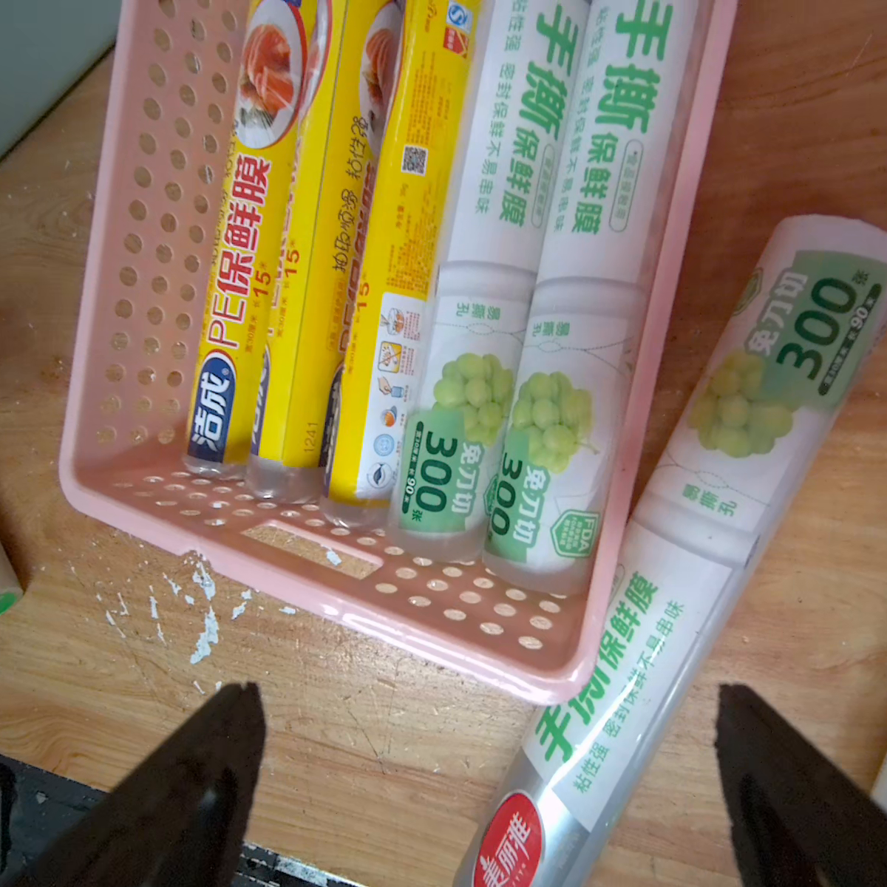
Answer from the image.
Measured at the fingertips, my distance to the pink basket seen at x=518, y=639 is 86 mm.
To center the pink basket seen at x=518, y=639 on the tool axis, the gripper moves 7 mm right and 54 mm down.
